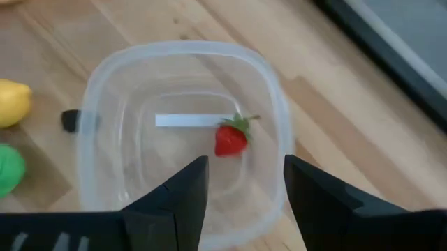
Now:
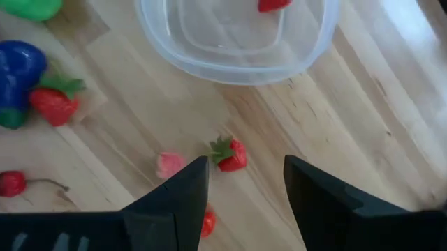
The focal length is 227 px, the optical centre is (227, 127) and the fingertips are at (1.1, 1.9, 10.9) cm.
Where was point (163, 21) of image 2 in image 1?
[120, 174]
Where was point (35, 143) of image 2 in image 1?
out of view
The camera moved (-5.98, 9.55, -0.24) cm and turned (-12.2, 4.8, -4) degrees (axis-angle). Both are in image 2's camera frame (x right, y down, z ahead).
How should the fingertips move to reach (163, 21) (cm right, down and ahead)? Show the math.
Same point in image 1: (120, 174)
Lens distortion: small
Corrected for the turn = (120, 174) rotated by (12.2, -4.8, 4) degrees = (96, 118)
Shift in y = 118 - 21 = 97 px
Pixels from centre = 118 - 127 = -9 px
Depth = (focal length * move down - pixels from centre * move ahead) / shift = (227 * 9.55 - (-9) * (-0.24)) / 97 = (2167.85 - 2.16) / 97 = 2165.69 / 97 = 22.3 cm
Right of the camera ≈ -6.4 cm
Down from the camera ≈ -10.6 cm
From the fingertips = (right, down, depth) - fingertips = (-6.4, -10.6, 22.3) - (1.1, 1.9, 10.9) = (-7.5, -12.5, 11.4) cm
Between the fingers? no
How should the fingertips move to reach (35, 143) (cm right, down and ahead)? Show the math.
Same point in image 1: out of view, so can't triangulate
Depth by eye ≈ 20.7 cm
Right of the camera ≈ -17.7 cm
Down from the camera ≈ 1.5 cm
From the fingertips = (right, down, depth) - fingertips = (-17.7, 1.5, 20.7) - (1.1, 1.9, 10.9) = (-18.8, -0.4, 9.8) cm
Between the fingers? no
